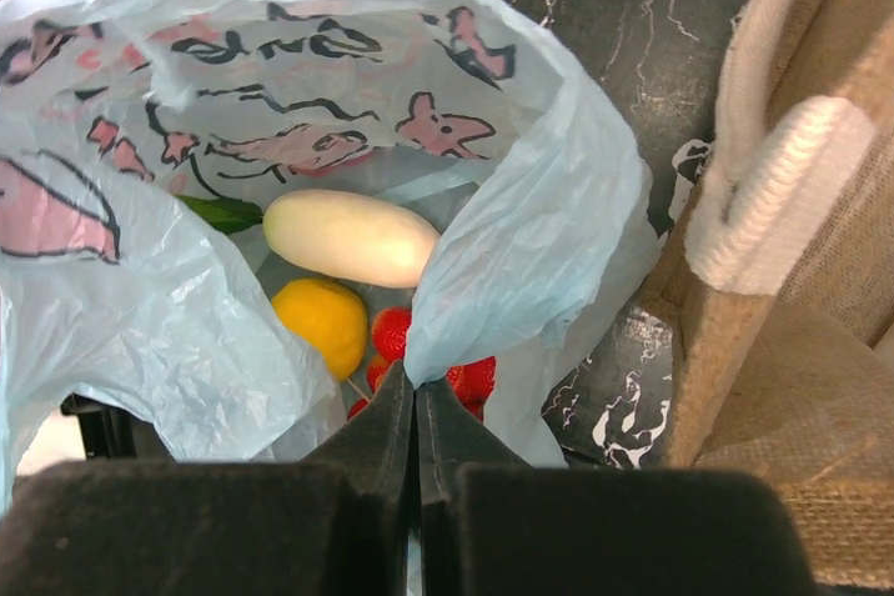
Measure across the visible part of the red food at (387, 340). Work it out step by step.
Real span ≈ 3.4 cm
Opposite edges: (384, 359), (394, 307)
Apparent span = sqrt((394 - 384)^2 + (359 - 307)^2) = 53 px
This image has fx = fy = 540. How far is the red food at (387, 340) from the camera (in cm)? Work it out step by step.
Depth = focal length * real span / apparent span = 540 * 3.4 / 53 = 34.6 cm
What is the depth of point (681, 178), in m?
0.317
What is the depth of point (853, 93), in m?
0.090
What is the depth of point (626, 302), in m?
0.345
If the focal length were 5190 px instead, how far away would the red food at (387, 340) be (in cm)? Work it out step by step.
Depth = focal length * real span / apparent span = 5190 * 3.4 / 53 = 332.9 cm
